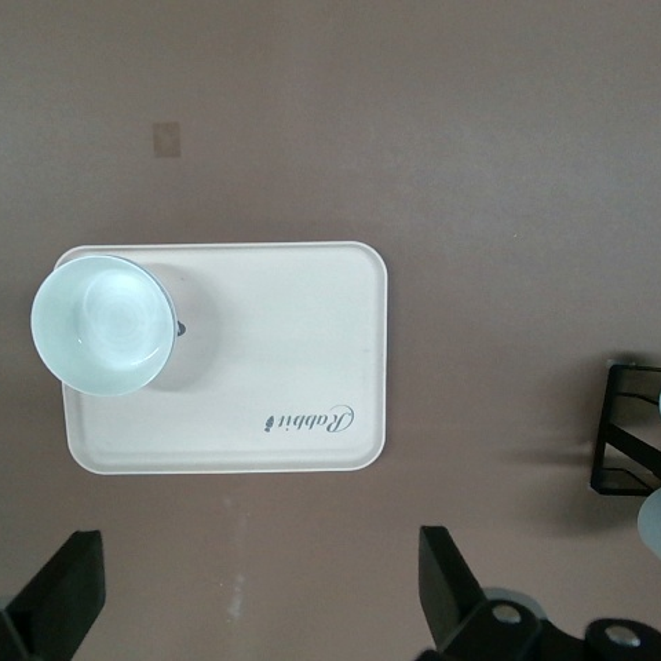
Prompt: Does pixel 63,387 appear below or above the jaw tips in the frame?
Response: above

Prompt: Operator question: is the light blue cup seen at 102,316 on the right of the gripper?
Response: no

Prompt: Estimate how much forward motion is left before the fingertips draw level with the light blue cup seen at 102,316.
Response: around 31.9cm

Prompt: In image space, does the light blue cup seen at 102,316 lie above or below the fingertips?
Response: above

